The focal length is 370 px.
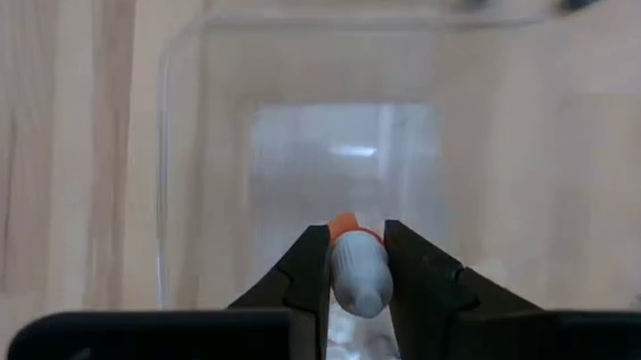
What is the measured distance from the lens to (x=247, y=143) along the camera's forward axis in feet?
0.766

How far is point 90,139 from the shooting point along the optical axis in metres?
0.228

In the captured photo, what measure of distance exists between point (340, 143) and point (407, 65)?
67 mm

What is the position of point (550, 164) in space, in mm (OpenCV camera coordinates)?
(154, -11, 245)

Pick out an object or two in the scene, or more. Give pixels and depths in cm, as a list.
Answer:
- small food coloring bottle [359,273]: 8.4 cm

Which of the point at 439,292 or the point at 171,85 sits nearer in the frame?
the point at 439,292

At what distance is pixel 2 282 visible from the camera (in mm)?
230

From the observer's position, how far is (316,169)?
9.32 inches

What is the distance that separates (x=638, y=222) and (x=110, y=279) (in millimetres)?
352

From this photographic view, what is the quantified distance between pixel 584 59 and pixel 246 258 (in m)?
0.259

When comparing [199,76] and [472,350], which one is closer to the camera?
[472,350]

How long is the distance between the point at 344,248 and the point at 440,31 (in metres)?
0.198

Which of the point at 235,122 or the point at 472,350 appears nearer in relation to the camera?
the point at 472,350

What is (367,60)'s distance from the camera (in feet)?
0.770

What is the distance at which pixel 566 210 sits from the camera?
24.7cm

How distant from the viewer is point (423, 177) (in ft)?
0.789

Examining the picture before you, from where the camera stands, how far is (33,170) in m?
0.227

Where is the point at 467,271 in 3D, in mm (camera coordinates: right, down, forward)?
(29, 18, 73)
